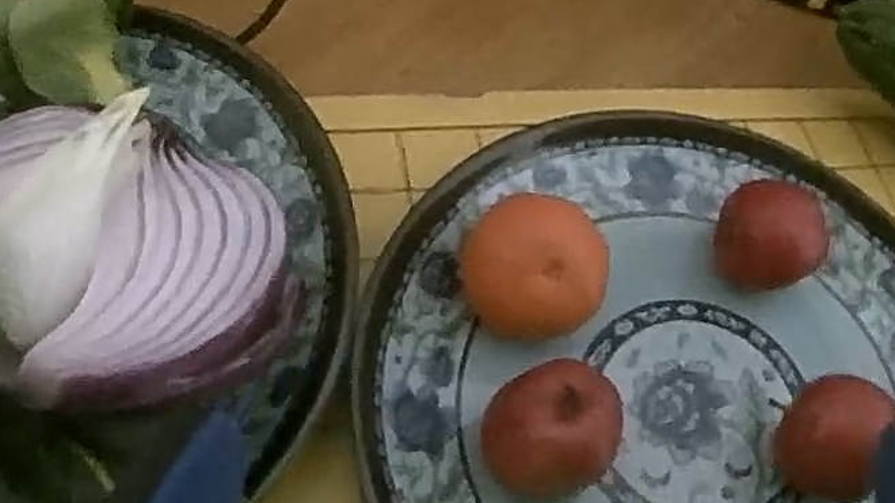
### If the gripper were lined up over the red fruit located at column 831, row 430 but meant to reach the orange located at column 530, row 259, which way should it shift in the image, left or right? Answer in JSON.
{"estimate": "left"}

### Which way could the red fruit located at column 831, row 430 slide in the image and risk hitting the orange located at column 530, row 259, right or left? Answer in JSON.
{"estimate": "left"}

